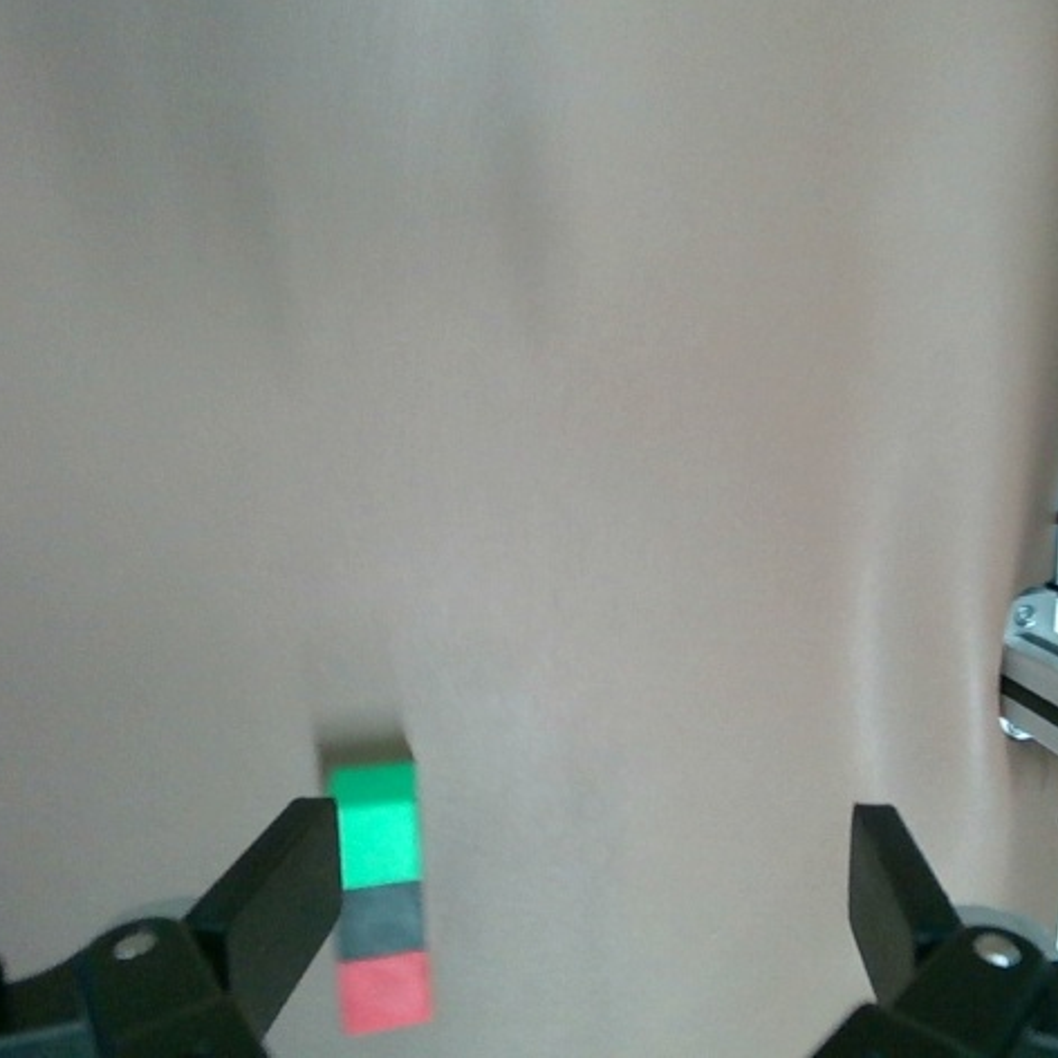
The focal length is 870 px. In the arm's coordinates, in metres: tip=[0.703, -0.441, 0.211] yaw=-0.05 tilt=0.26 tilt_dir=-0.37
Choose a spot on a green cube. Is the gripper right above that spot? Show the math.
Green cube: at (373, 814)
Going straight down, the gripper lands at: (501, 587)
Offset right in the picture: about -0.061 m
Offset up in the picture: about -0.095 m
Picture right, in the arm's axes = (cos(yaw), sin(yaw)) = (cos(-0.05), sin(-0.05)) = (0.999, -0.050)
Picture up, in the arm's axes = (-sin(yaw), cos(yaw)) = (0.050, 0.999)
Move = offset right * picture right + offset up * picture up = -0.061 * (0.999, -0.050) + (-0.095) * (0.050, 0.999) = (-0.066, -0.092) m
Target = tip + move = (0.703, -0.441) + (-0.066, -0.092) = (0.637, -0.533) m
Length of the move = sqrt((-0.066)^2 + (-0.092)^2) = 0.113 m
Lined up (within 0.02 m)? 0.113 >= 0.02, so no
